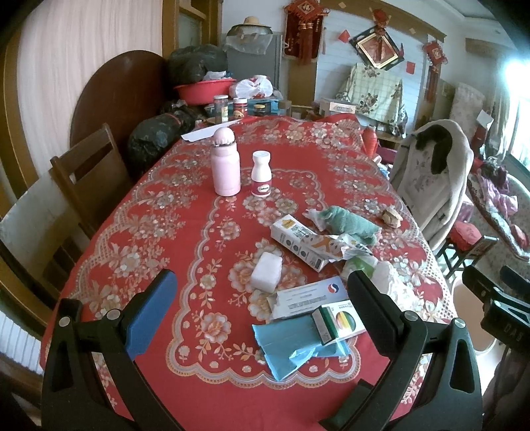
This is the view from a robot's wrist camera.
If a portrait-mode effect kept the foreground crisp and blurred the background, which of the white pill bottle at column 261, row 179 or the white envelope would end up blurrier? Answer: The white pill bottle
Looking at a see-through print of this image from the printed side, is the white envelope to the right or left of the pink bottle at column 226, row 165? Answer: Right
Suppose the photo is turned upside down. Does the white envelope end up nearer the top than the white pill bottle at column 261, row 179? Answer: Yes
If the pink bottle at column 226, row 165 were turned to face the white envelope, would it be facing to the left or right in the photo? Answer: Right
